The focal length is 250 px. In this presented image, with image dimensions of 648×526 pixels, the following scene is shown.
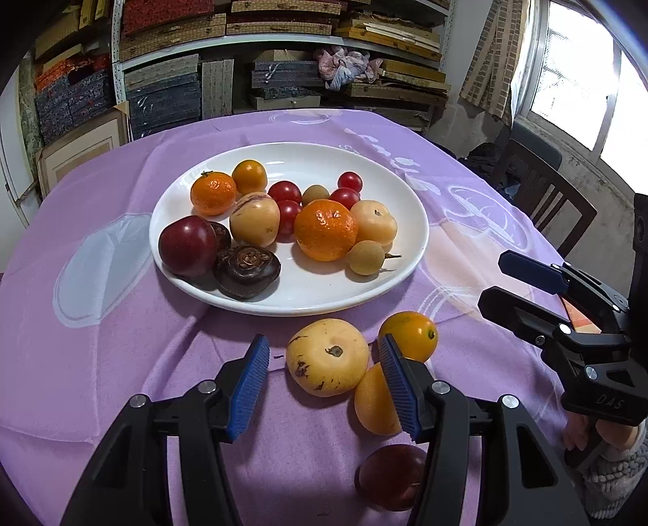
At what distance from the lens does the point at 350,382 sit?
121 mm

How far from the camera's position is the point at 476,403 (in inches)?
2.72

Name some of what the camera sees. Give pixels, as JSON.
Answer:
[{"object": "table", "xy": [81, 364]}]

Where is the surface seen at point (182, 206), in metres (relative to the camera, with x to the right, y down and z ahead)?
(-0.142, -0.070, 0.214)

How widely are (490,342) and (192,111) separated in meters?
1.42

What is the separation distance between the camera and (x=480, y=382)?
15.0cm

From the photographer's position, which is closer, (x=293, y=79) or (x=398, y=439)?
(x=398, y=439)

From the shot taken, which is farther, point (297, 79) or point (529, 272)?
point (297, 79)

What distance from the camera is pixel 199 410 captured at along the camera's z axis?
2.40 inches

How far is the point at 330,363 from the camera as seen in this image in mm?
120

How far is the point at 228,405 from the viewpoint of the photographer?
6.8cm

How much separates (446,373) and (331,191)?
0.721 feet

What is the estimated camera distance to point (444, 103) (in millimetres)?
1239

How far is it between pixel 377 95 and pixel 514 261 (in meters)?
1.36

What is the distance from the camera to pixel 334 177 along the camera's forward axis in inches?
11.36

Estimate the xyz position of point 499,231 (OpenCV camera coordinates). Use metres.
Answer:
(0.248, -0.064, 0.289)

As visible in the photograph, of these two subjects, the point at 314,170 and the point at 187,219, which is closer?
the point at 187,219

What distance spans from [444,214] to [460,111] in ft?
5.20
